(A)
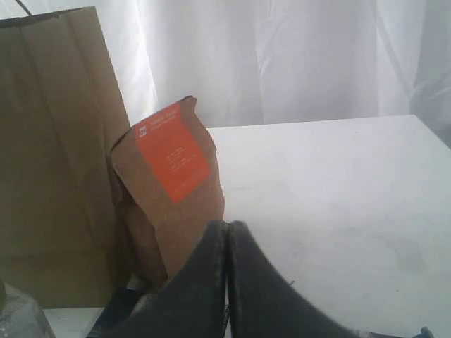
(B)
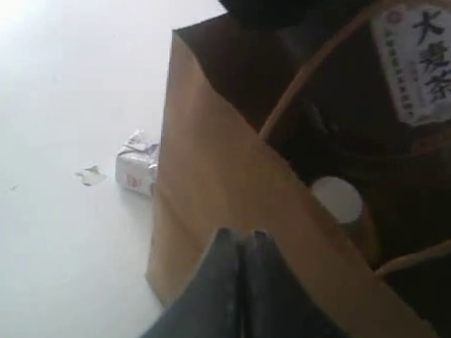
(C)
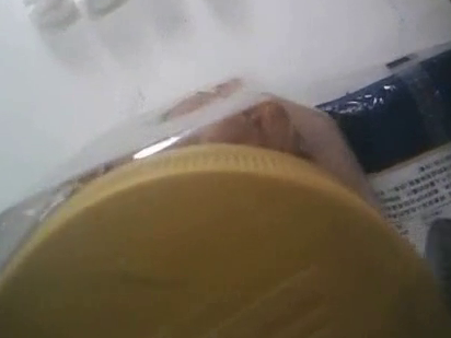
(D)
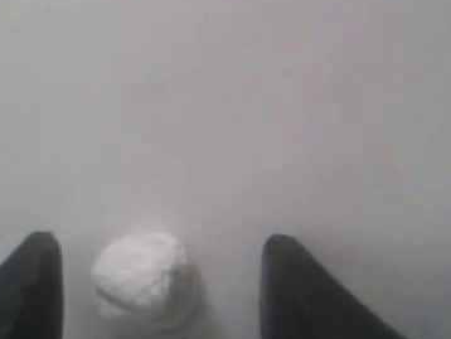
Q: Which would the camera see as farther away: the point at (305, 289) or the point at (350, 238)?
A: the point at (350, 238)
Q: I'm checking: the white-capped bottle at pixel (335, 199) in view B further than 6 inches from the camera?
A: yes
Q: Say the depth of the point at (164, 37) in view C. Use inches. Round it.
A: 9 inches
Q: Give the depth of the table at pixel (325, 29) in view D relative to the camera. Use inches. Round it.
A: 5 inches
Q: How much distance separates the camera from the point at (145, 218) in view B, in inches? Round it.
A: 19 inches
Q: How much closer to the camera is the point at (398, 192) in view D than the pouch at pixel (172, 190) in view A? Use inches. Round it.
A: 8 inches
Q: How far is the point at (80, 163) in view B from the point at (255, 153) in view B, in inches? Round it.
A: 14 inches
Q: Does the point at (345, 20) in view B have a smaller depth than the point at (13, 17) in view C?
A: yes
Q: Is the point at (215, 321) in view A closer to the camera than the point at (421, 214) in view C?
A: yes
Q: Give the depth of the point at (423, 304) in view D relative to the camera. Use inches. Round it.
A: 5 inches
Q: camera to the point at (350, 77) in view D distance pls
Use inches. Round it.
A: 5 inches
